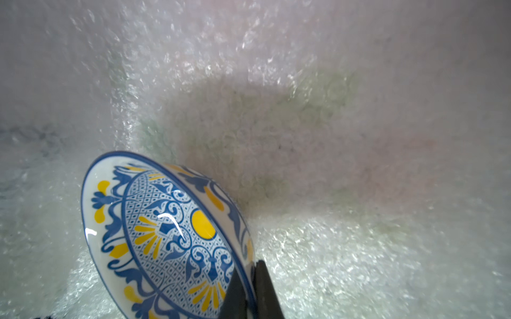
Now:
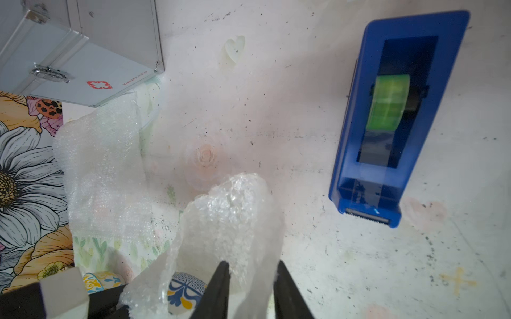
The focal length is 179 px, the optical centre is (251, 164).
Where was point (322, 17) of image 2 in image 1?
out of view
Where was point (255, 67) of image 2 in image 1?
out of view
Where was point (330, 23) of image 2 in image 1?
out of view
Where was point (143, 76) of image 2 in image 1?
out of view
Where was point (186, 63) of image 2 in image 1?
out of view
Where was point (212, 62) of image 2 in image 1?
out of view
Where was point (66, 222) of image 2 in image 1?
out of view
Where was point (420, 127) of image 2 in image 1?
out of view
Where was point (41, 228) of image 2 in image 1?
out of view
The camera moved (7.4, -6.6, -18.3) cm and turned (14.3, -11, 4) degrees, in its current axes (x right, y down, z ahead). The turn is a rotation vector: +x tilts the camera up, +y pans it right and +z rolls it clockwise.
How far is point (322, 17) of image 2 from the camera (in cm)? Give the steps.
Same point in image 1: out of view, so can't triangulate
Depth by eye ≈ 20.7 cm
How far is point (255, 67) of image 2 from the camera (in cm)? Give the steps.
Same point in image 1: out of view, so can't triangulate
Depth by eye ≈ 25.0 cm
